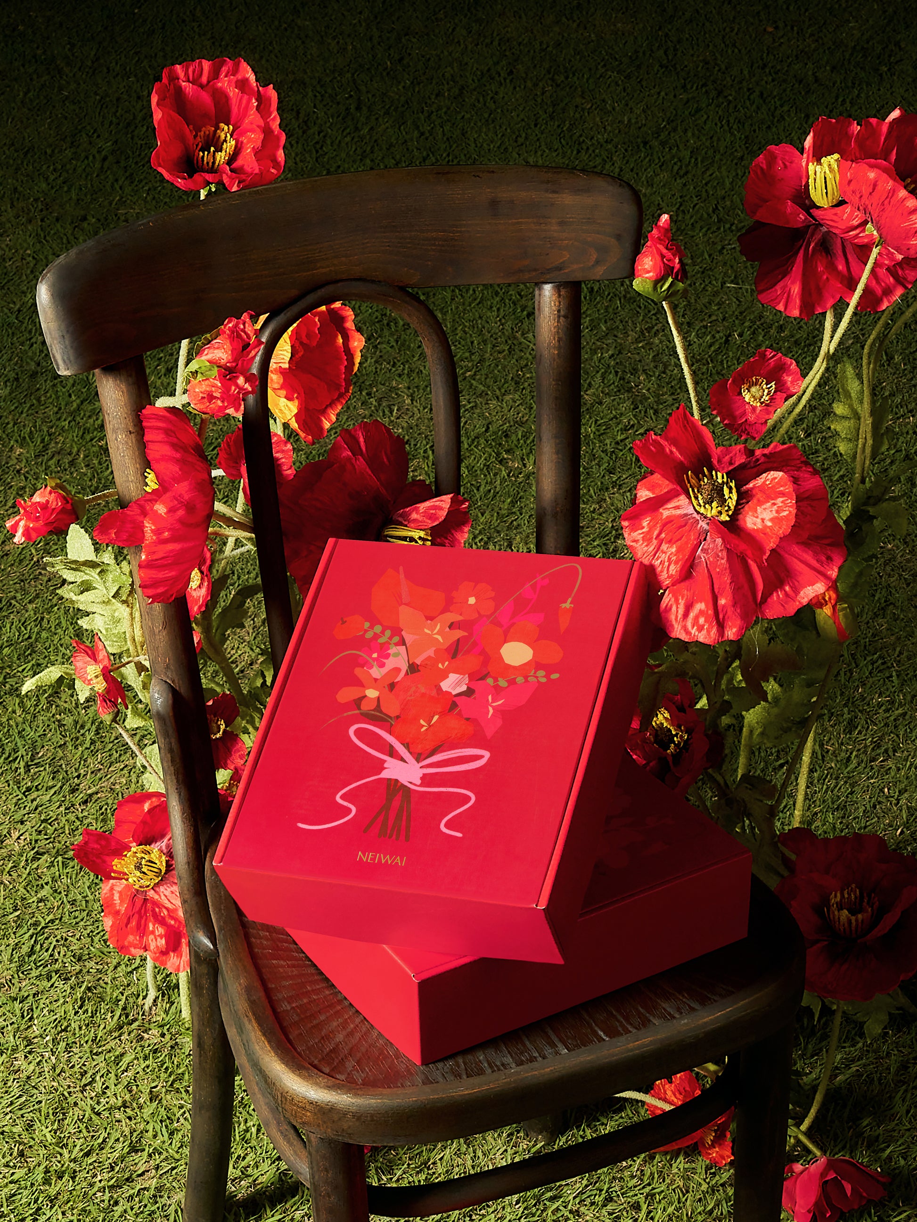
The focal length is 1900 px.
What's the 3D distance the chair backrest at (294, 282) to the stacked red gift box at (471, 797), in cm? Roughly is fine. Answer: 42 cm.
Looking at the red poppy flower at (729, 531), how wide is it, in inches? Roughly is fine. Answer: 6 in.
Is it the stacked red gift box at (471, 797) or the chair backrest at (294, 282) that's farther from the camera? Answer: The chair backrest.
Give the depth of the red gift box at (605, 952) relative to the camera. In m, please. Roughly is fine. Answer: 1.21 m.
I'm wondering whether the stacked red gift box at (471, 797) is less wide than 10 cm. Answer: No.
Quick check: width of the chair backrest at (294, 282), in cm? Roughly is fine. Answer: 40 cm.
